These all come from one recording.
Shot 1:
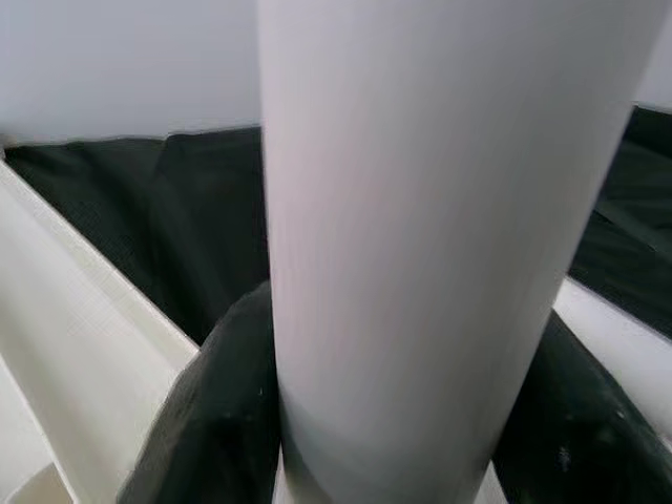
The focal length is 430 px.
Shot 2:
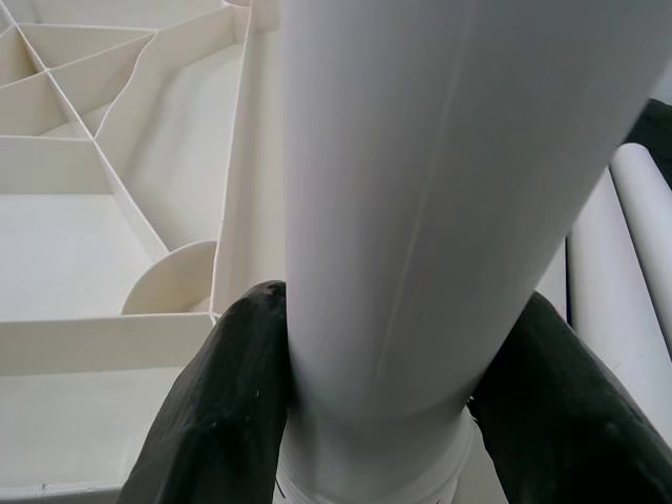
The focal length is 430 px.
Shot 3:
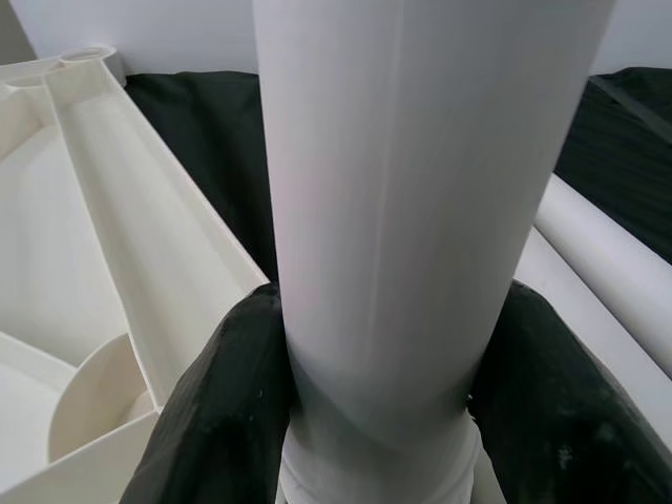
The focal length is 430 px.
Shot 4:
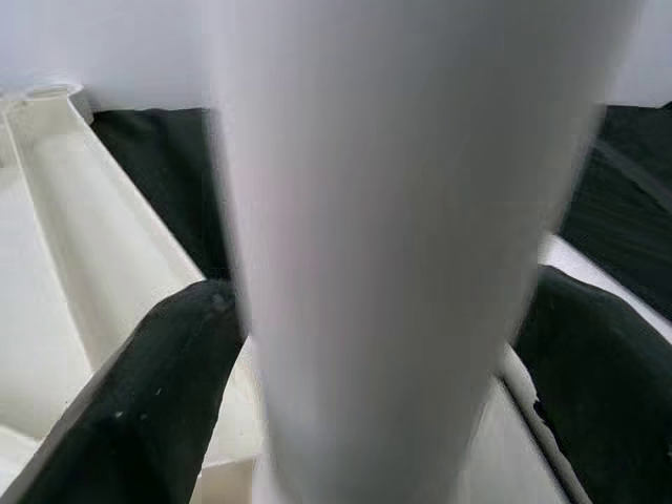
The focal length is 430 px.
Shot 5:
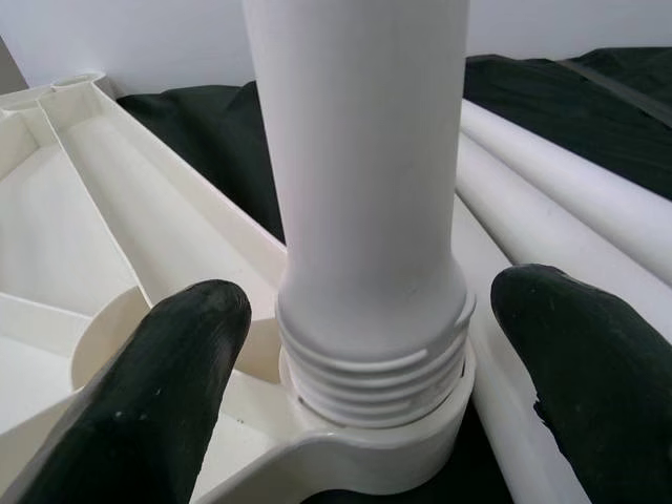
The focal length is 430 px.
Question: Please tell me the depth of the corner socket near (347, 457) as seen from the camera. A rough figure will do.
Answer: 0.10 m

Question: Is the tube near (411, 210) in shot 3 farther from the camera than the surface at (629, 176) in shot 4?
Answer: no

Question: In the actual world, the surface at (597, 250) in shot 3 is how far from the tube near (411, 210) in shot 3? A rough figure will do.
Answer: 0.13 m

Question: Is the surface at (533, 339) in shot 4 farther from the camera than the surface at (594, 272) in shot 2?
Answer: no

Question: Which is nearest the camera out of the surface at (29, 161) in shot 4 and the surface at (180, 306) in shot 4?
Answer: the surface at (180, 306) in shot 4

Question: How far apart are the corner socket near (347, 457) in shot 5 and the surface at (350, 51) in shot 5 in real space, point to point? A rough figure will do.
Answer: 0.08 m

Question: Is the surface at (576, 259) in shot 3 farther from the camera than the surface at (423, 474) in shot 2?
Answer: yes

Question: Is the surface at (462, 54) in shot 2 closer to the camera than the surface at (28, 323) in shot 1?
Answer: yes

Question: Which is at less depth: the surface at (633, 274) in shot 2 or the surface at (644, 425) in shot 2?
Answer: the surface at (644, 425) in shot 2

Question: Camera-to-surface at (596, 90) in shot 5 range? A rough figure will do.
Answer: 0.34 m

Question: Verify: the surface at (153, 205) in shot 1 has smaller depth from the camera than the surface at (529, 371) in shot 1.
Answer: no

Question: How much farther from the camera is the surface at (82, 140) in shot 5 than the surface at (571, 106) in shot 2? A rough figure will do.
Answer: 0.31 m

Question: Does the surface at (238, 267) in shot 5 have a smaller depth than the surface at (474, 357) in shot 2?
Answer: no

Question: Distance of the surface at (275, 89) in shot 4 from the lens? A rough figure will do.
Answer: 0.05 m

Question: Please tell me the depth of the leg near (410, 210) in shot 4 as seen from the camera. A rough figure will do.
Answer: 0.05 m

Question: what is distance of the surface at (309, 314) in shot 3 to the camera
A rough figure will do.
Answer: 0.06 m

